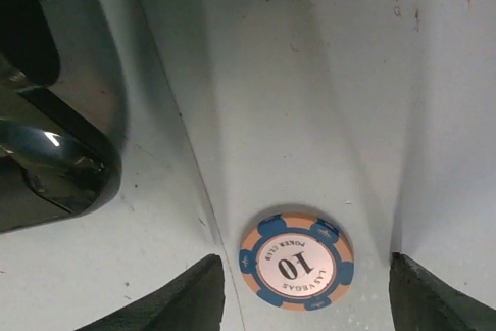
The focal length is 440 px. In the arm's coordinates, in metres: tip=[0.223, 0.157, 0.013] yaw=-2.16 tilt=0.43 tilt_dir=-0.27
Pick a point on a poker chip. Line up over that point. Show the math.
Poker chip: pixel (296, 261)
Where the gripper would land: (307, 259)
Gap right in the picture ~ -0.004 m
Gap up in the picture ~ -0.001 m
Picture right, in the arm's axes = (cos(yaw), sin(yaw)) = (cos(-2.16), sin(-2.16)) = (-0.556, -0.831)
Picture up, in the arm's axes = (-sin(yaw), cos(yaw)) = (0.831, -0.556)
Move = gap right * picture right + gap up * picture up = -0.004 * (-0.556, -0.831) + (-0.001) * (0.831, -0.556) = (0.001, 0.004) m
Target = tip + move = (0.223, 0.157) + (0.001, 0.004) = (0.224, 0.161) m
Length of the move = sqrt(0.001**2 + 0.004**2) = 0.004 m
Already lined up (within 0.02 m)? 0.004 < 0.02, so yes
